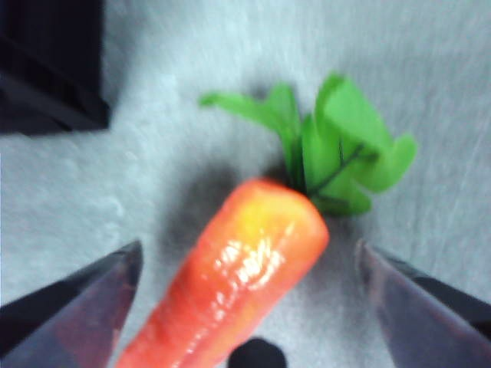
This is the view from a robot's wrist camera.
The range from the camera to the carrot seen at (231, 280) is 0.116 m.
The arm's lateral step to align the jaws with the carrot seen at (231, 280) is 0.007 m to the left.
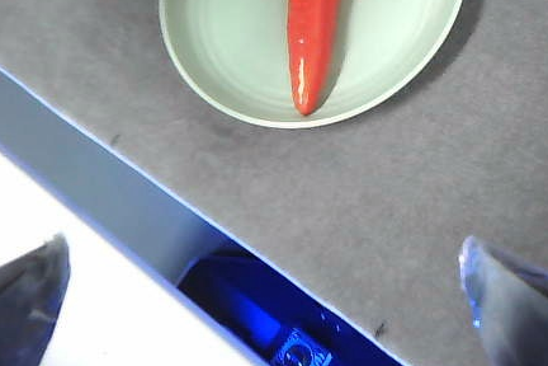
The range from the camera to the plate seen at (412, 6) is 0.359 m.
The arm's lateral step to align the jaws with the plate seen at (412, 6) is 0.090 m to the right.
